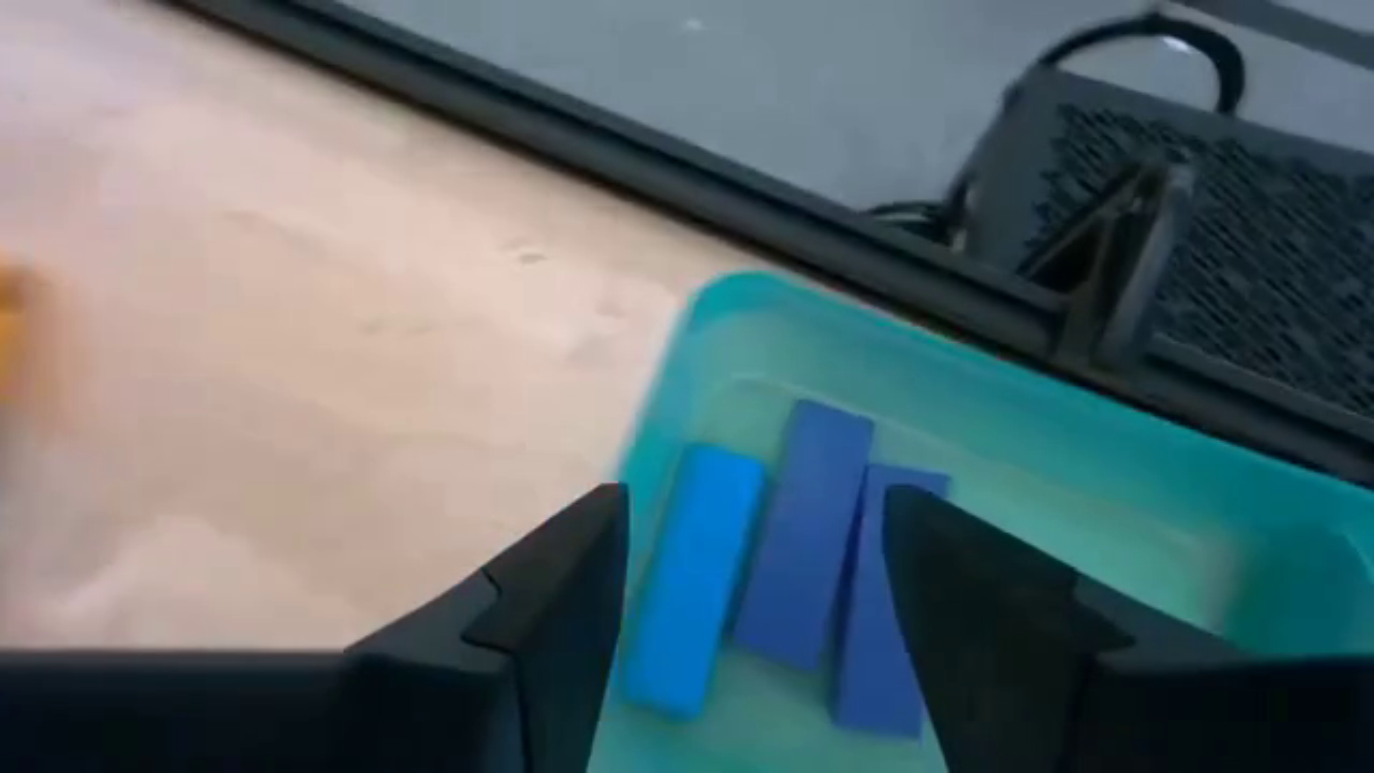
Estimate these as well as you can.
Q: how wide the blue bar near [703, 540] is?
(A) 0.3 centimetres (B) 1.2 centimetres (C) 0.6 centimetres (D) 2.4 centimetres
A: (D)
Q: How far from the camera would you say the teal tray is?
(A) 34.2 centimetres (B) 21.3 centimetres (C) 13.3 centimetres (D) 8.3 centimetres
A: (B)
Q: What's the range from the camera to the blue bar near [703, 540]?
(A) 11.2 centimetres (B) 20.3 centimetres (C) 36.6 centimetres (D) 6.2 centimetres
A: (B)
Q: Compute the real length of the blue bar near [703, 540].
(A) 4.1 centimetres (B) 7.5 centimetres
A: (B)
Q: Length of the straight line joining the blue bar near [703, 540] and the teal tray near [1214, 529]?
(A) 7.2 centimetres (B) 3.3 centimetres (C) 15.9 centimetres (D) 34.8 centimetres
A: (C)
